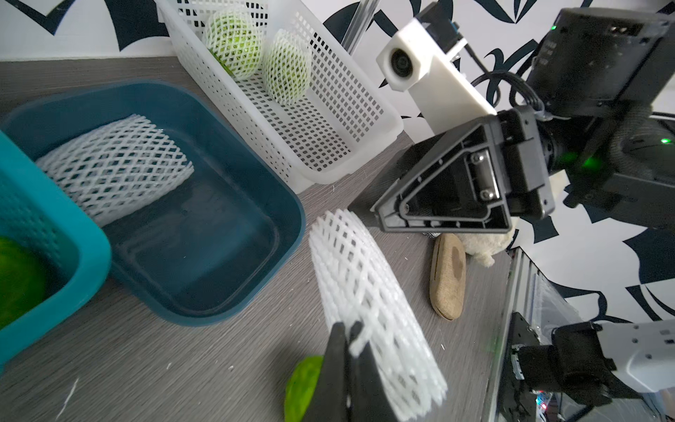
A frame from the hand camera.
* **far object pixel (476, 112) vs pixel (459, 382):** pixel (459, 382)
* **farther from viewpoint pixel (334, 342) vs pixel (179, 268):** pixel (179, 268)
* **more distant of pixel (274, 400) / pixel (177, 125):** pixel (177, 125)
* **pixel (556, 357) camera distance:** 359 mm
* **Euclidean distance pixel (274, 400) to pixel (459, 382):** 285 mm
